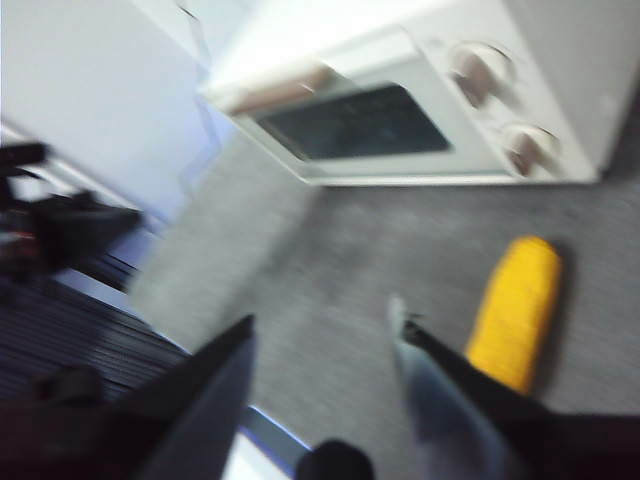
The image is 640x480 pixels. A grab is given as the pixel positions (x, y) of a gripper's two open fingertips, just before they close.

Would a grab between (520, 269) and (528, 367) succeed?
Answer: No

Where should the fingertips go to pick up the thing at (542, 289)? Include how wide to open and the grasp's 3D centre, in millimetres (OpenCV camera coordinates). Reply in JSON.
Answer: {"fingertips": [[476, 303], [580, 329]], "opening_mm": 77, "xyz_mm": [143, 56, 330]}

